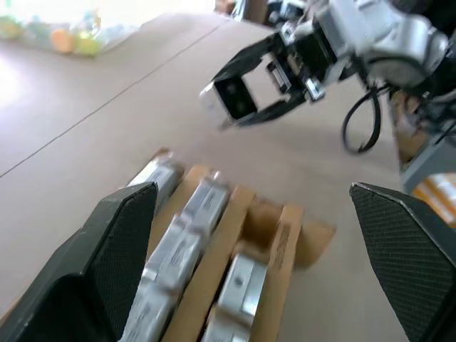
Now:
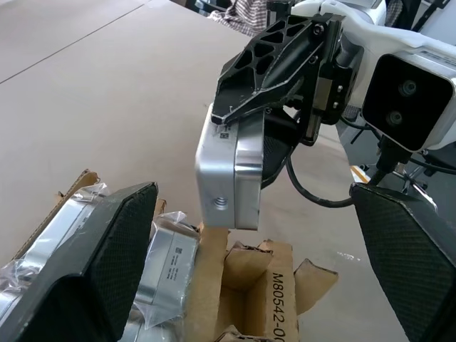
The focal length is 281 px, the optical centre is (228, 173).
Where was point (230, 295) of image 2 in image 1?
[254, 240]
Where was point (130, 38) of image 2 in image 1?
[203, 56]
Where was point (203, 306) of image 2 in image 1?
[226, 233]
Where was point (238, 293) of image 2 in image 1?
[261, 240]
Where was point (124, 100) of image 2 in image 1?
[194, 104]
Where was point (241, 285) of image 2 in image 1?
[262, 233]
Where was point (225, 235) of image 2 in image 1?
[251, 194]
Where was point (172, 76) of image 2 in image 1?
hidden
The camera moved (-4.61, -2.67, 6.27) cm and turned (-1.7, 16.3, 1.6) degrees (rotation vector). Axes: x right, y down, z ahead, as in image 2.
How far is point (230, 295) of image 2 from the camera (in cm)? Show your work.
Match in image 1: (254, 240)
Lens distortion: small
Corrected for the turn = (254, 240) rotated by (1.7, -16.3, -1.6) degrees = (175, 232)
Disparity in y = 232 - 295 = -63 px
Pixels from centre = 232 - 173 = 59 px
Depth = (focal length * move down - pixels from centre * move ahead) / disparity = (281 * (-2.67) - 59 * 6.27) / (-63) = (-750.27 - 369.93) / (-63) = -1120.2 / (-63) = 17.8 cm
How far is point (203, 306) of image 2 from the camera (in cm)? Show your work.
Match in image 1: (226, 233)
Lens distortion: small
Corrected for the turn = (226, 233) rotated by (1.7, -16.3, -1.6) degrees = (146, 228)
Disparity in y = 228 - 306 = -78 px
Pixels from centre = 228 - 173 = 55 px
Depth = (focal length * move down - pixels from centre * move ahead) / disparity = (281 * (-2.67) - 55 * 6.27) / (-78) = (-750.27 - 344.85) / (-78) = -1095.12 / (-78) = 14.0 cm
